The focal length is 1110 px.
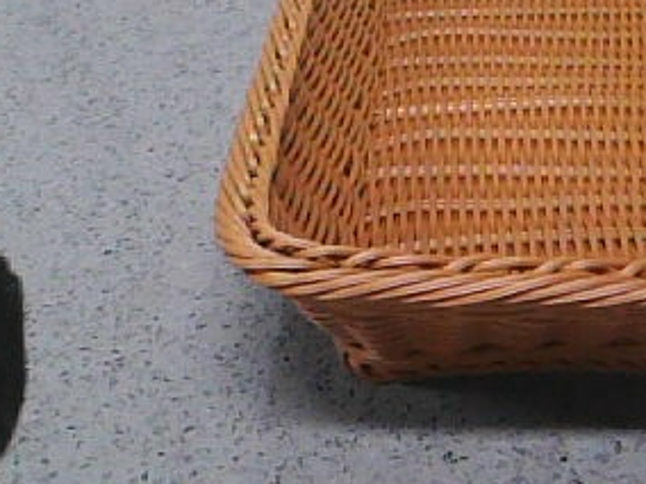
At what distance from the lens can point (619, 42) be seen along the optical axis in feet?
1.620

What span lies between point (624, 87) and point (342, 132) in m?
0.133

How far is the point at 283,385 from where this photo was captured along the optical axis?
358mm

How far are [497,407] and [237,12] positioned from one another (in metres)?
0.290

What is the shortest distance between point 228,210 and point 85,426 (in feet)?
0.269

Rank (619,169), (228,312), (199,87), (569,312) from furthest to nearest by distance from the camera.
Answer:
(199,87)
(619,169)
(228,312)
(569,312)

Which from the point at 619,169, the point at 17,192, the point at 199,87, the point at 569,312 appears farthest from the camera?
the point at 199,87

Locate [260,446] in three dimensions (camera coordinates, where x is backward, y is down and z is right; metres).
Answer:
(-0.341, 0.058, -0.017)

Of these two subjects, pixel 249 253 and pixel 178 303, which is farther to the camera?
pixel 178 303

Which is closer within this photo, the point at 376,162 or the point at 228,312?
the point at 228,312

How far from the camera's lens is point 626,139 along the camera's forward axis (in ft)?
1.418

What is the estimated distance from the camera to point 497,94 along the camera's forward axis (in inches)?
18.29

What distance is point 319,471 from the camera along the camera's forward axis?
332mm

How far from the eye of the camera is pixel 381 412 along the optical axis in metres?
0.347

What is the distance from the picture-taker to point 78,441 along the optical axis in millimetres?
348

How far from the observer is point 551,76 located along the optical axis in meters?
0.474

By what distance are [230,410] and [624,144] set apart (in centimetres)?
18.6

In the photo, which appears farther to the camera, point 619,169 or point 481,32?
point 481,32

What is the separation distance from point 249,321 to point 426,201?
78 mm

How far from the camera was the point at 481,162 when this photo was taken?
0.425 m

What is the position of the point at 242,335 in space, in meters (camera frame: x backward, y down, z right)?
(-0.377, 0.030, -0.026)

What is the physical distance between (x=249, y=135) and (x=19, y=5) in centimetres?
27.6

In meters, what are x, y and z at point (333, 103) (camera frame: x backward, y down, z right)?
(-0.415, -0.051, 0.003)
